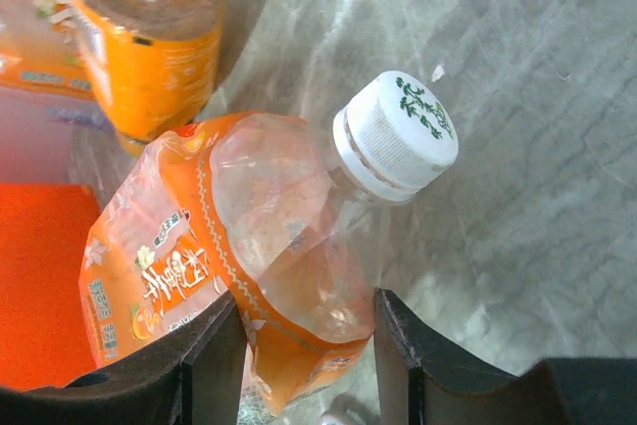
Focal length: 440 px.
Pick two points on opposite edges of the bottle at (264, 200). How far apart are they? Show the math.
True size ≈ 9.2 cm
Edges: (160, 138), (381, 269)
Size in pixels = √((381 - 160)² + (269 - 138)²) = 257 px
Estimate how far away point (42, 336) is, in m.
0.343
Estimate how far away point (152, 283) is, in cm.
18.4
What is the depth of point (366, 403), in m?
0.194
